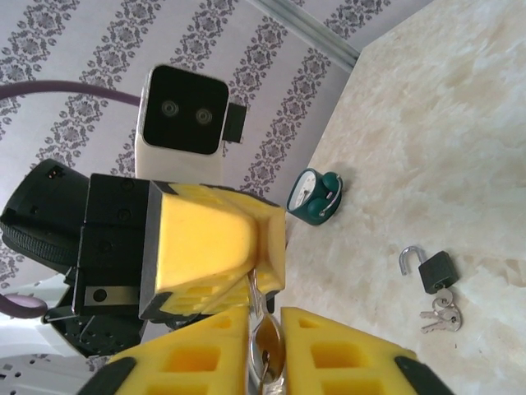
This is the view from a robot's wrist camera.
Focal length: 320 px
Query: If this photo were flipped top to bottom, would the dark padlock appear to the left or right of the clock?
Result: right
Query: When painting this scene from back to front, would the small silver key at pixel [445, 313] be painted before the clock?
Result: no
Query: With only the camera's flash lighting them and equally reflective surfaces, which should I tell someone will look dimmer, the clock or the small silver key at pixel [445, 313]?
Result: the clock
Query: Scanning the picture left to right like English text, which would you reach first, the clock or the small silver key at pixel [445, 313]?
Result: the clock
Query: Were the dark padlock exchanged with an item placed at the very middle of the picture, in which direction, left or right, would the dark padlock be carried?
Result: left
Query: If someone wants the gripper to back off from the small silver key at pixel [445, 313], which way, left or right, should they move it in the camera's view?
Result: left
